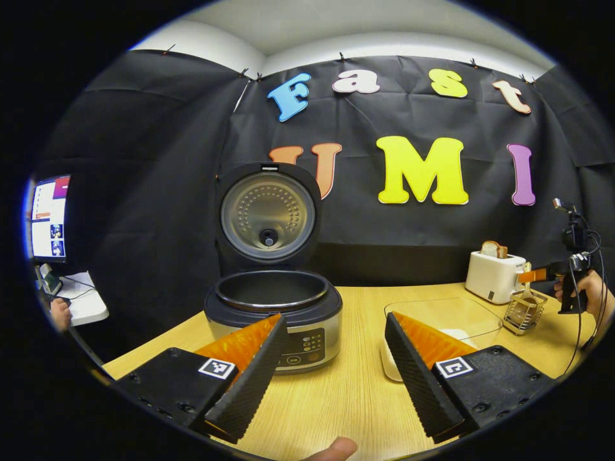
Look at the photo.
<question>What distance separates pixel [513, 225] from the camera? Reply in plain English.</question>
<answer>Pixel [513, 225] is at a depth of 0.450 meters.</answer>
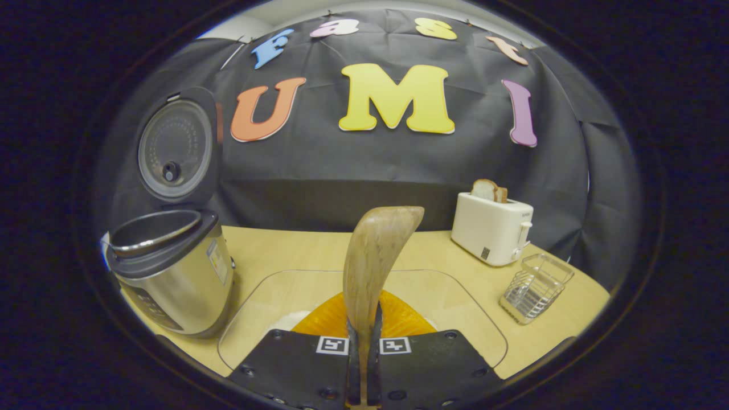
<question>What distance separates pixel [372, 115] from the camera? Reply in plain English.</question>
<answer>Pixel [372, 115] is at a depth of 0.491 meters.</answer>
